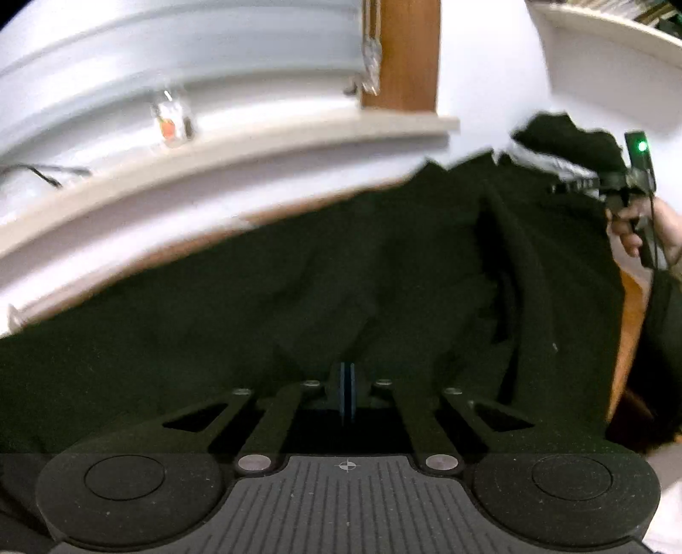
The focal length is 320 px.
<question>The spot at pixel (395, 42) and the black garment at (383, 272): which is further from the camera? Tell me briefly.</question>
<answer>I think the spot at pixel (395, 42).</answer>
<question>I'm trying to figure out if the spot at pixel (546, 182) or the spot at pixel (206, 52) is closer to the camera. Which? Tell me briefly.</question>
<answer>The spot at pixel (206, 52) is nearer the lens.</answer>
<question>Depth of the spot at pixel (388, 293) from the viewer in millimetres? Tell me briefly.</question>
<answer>The spot at pixel (388, 293) sits about 267 mm away.</answer>
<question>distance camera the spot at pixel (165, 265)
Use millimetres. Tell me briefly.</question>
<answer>About 269 mm from the camera.</answer>
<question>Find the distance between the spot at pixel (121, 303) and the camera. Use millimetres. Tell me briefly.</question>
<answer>229 mm or so.</answer>
